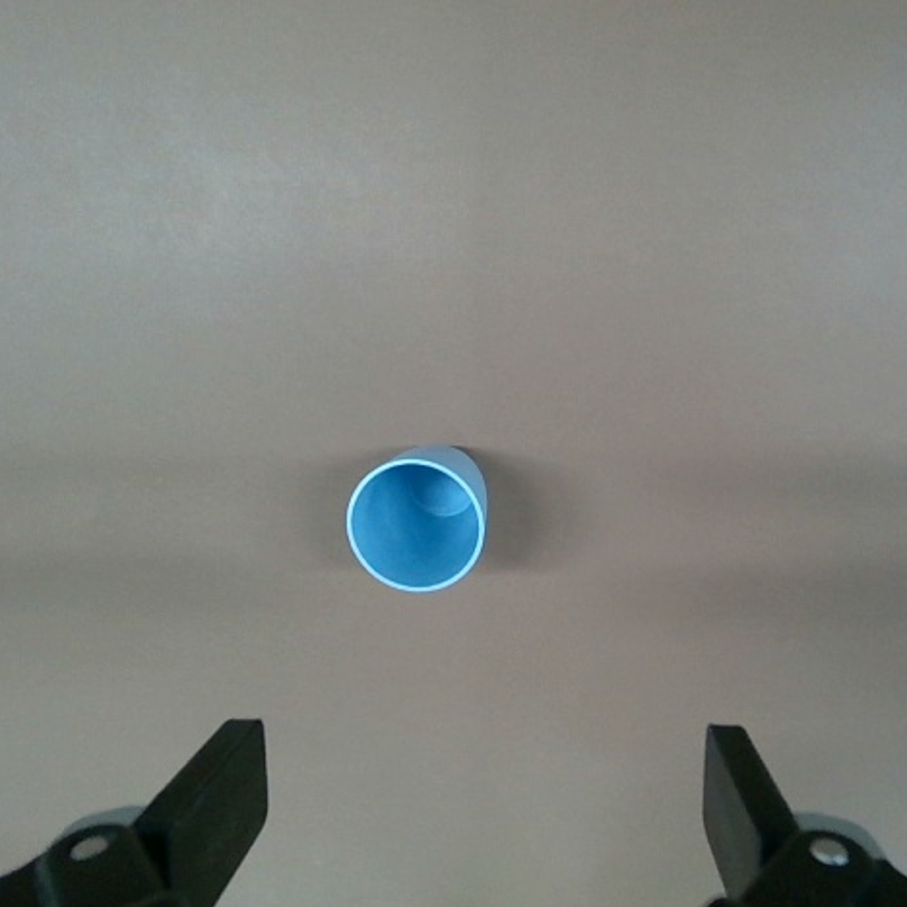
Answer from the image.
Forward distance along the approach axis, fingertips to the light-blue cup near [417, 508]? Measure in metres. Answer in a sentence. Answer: For the fingertips to be even with the light-blue cup near [417, 508], the arm must advance 0.359 m.
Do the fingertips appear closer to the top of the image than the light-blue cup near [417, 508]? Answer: No.
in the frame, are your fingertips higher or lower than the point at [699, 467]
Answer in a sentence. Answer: The fingertips are lower in the frame.
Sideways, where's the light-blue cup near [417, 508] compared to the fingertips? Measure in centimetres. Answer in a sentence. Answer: The left/right gap between the gripper fingers and the light-blue cup near [417, 508] measures 7.2 cm left.
